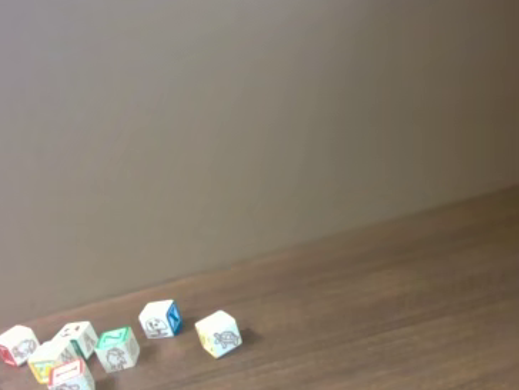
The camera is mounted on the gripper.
The z-distance from the camera to the pale wooden cube near column 117, row 346 is 17.7 inches.
The pale wooden cube near column 117, row 346 has a width of 1.4 inches.
